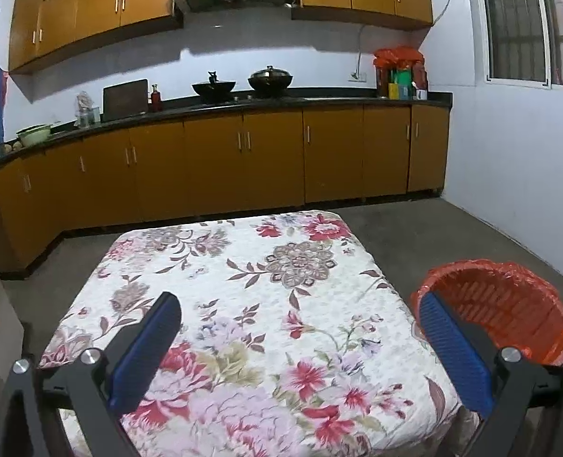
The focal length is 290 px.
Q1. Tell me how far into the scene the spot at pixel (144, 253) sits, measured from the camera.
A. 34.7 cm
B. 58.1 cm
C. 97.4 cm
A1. B

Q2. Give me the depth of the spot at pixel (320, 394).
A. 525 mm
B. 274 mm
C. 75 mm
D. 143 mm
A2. B

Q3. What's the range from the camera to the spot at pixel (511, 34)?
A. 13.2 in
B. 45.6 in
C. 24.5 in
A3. B

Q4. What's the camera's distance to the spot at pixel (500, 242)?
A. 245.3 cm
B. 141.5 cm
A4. B

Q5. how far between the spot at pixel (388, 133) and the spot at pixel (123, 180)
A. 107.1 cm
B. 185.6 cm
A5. B

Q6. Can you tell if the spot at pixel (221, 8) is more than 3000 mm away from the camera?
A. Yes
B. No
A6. B

